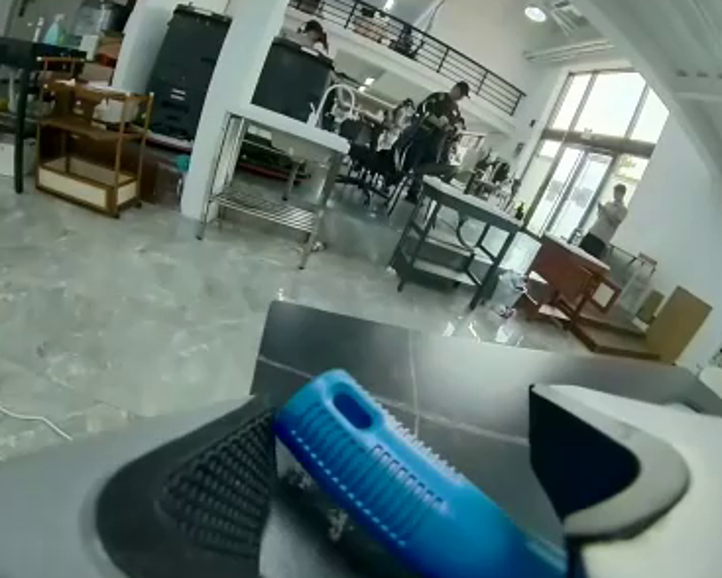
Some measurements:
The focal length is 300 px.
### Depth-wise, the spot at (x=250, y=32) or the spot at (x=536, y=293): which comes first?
the spot at (x=250, y=32)

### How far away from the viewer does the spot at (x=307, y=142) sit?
1.51 m

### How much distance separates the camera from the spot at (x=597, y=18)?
1.34 m

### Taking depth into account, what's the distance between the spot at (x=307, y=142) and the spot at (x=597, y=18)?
2.54 m

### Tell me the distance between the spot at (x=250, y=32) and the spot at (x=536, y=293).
2.98 m

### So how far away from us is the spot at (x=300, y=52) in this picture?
1.71 m

